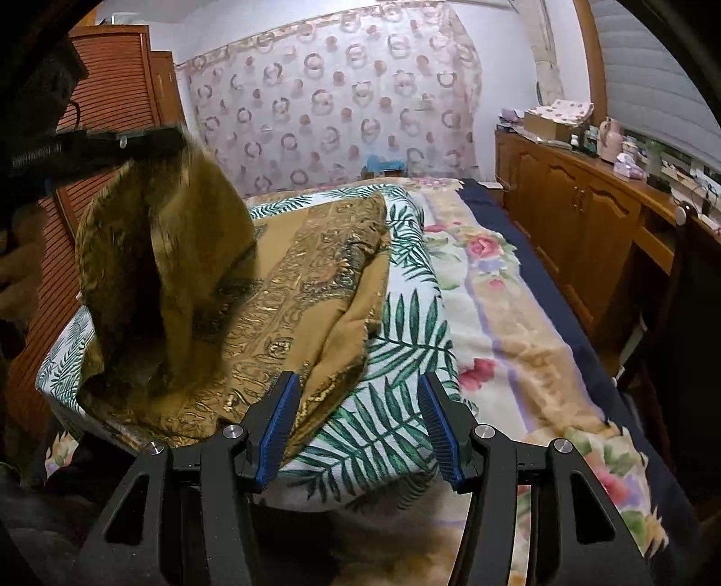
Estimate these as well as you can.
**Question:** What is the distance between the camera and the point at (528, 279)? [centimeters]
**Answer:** 64.7

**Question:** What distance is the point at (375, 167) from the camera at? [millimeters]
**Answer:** 1843

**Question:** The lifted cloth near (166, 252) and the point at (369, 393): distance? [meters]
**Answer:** 0.157

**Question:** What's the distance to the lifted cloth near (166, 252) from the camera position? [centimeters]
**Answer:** 14.6

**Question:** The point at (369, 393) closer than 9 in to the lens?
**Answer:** yes

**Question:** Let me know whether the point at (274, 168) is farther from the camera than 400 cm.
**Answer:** no

